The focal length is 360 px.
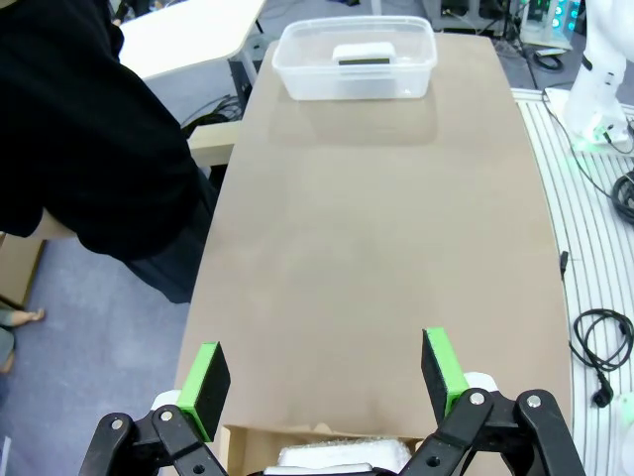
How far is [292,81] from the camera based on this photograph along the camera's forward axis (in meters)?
0.68

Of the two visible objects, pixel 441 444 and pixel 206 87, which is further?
pixel 206 87

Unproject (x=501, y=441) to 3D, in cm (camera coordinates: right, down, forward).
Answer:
(5.7, 6.2, 9.2)

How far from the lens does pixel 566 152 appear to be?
2.431 ft

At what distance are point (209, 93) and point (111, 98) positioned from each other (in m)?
1.95

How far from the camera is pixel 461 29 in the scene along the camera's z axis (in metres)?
2.16

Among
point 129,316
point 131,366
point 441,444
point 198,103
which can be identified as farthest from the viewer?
point 198,103

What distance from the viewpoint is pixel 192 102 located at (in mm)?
2219

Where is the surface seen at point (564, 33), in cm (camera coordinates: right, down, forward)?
(189.6, -165.2, 201.4)

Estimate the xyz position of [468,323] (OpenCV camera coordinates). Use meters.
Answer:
(0.210, 0.115, 0.483)

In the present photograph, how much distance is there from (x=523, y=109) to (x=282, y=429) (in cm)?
93.4

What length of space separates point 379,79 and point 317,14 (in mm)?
2532

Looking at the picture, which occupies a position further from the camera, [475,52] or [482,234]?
[475,52]

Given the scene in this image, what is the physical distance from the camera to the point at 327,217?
1.969 feet

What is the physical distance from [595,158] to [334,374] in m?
0.82

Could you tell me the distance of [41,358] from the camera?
1614 mm

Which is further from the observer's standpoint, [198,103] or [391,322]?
[198,103]

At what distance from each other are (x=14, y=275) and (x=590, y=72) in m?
2.88

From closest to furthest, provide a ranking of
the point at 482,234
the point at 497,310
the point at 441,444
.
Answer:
the point at 441,444 < the point at 497,310 < the point at 482,234

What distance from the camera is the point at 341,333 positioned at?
50.8cm

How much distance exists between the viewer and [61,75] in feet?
1.24

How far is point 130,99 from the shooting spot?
20.84 inches

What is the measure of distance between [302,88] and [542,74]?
2076mm
